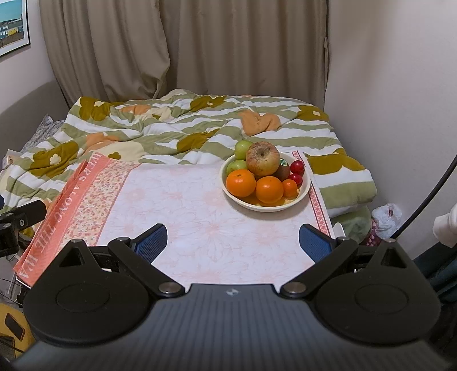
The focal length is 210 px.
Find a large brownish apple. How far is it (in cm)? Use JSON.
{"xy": [262, 155], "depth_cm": 42.8}
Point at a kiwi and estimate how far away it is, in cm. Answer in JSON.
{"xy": [283, 171], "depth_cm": 46.1}
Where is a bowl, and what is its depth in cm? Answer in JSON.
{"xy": [307, 181], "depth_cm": 44.6}
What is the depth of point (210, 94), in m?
1.407
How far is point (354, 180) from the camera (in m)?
0.613
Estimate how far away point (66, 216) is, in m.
0.412
